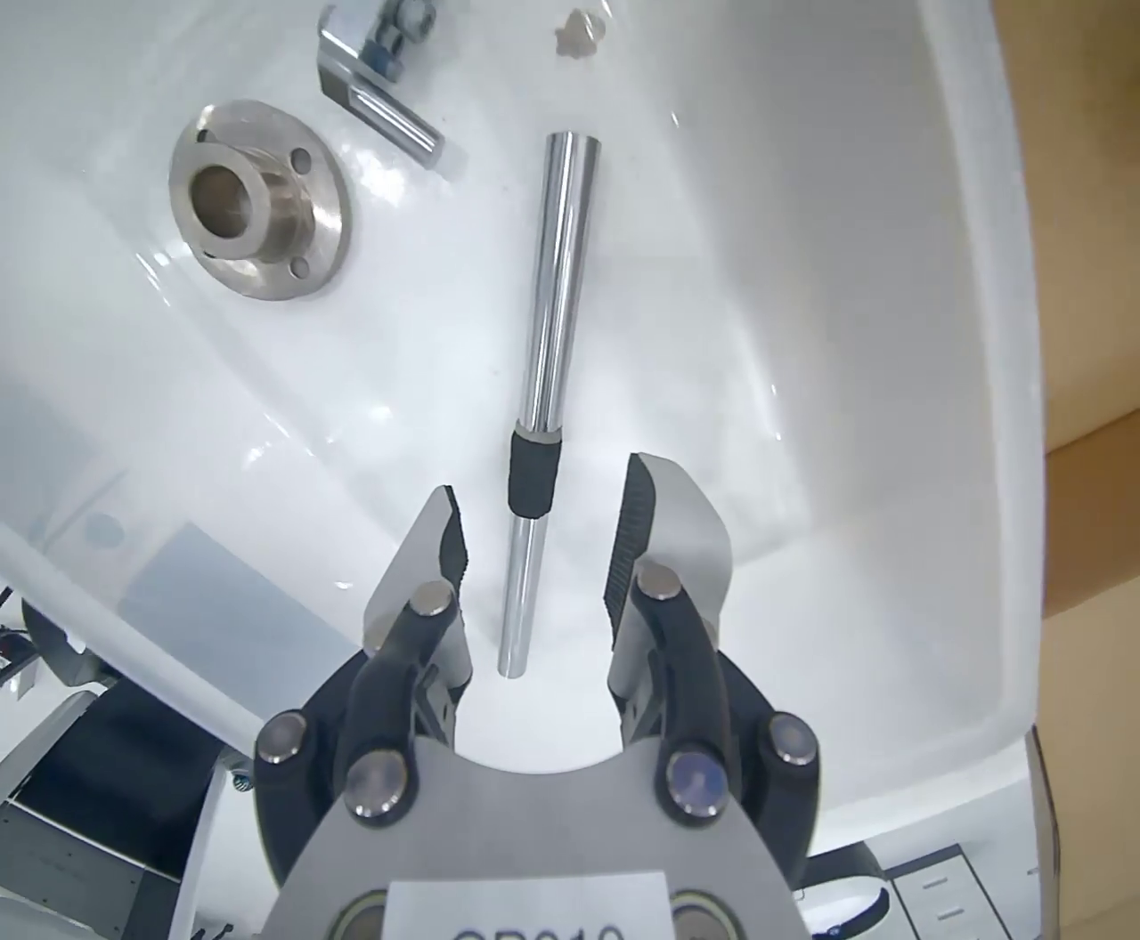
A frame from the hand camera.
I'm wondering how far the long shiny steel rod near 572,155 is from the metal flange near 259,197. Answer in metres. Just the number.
0.095
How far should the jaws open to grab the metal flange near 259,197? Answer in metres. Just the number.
0.052
